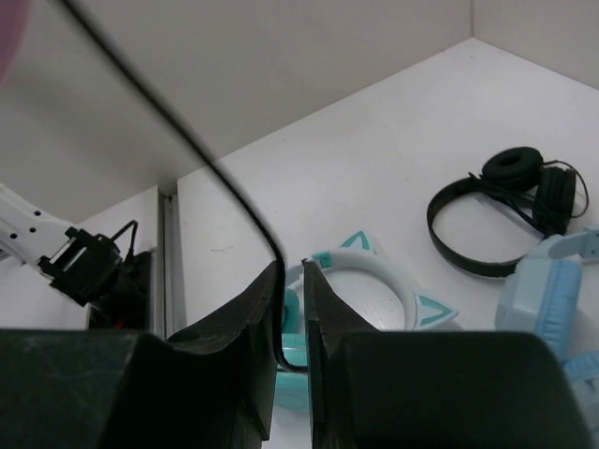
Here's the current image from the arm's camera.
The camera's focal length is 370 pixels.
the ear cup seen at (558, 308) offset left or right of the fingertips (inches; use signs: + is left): -7.6
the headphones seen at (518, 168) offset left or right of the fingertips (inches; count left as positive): -10.0
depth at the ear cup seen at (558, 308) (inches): 10.7
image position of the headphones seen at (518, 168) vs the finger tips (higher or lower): higher
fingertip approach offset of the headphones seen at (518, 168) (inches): 9.7
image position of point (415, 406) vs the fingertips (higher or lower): lower
